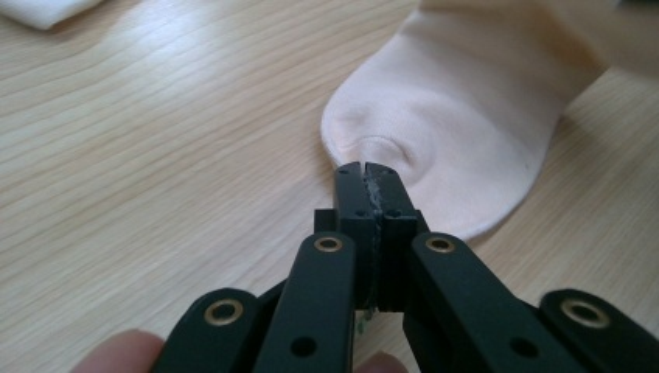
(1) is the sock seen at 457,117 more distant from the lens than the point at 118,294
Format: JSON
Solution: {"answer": true}
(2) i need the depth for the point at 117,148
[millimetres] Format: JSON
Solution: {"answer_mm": 117}
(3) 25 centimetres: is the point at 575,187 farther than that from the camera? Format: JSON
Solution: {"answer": false}
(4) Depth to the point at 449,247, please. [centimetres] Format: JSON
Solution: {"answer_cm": 6.8}
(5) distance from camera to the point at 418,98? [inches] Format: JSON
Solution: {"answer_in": 5.1}
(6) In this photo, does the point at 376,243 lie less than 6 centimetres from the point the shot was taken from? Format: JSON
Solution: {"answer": false}
